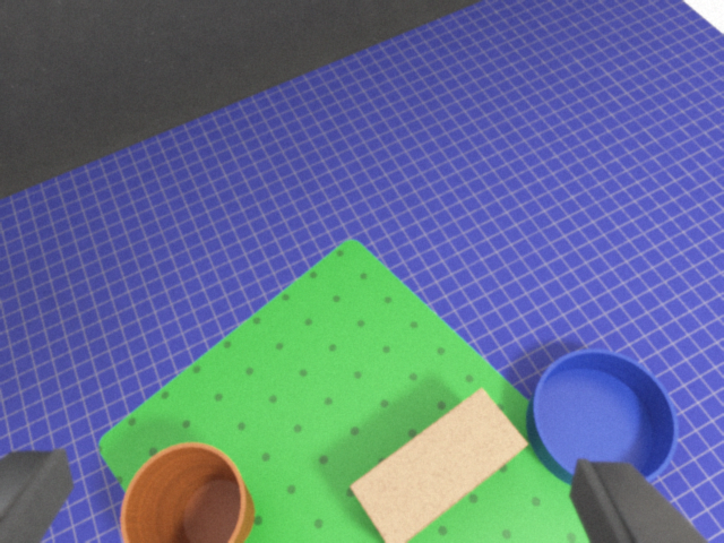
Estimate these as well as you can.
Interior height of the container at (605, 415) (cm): 3.8 centimetres
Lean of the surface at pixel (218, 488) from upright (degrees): 90°
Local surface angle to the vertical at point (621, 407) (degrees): 90°
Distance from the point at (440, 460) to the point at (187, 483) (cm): 20.6 centimetres
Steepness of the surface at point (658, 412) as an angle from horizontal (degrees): 87°
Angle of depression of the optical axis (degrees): 63°
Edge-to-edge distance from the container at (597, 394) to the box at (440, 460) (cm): 1.8 centimetres
